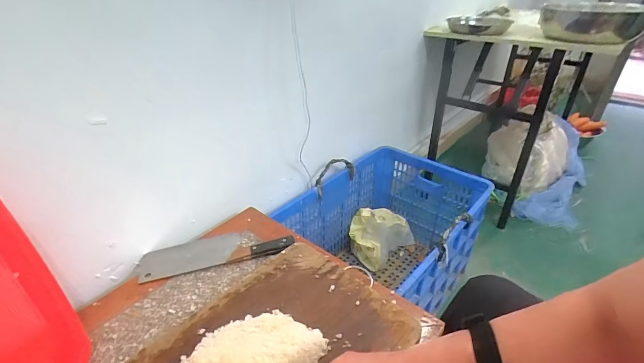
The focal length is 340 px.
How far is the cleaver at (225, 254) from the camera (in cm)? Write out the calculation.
Edge pixels: (138, 270), (293, 236)
Real span: about 32.3 cm
Span in pixels = sqrt((293 - 138)^2 + (270 - 236)^2) = 159 px
Depth = focal length * real span / span in pixels = 340 * 32.3 / 159 = 69.1 cm
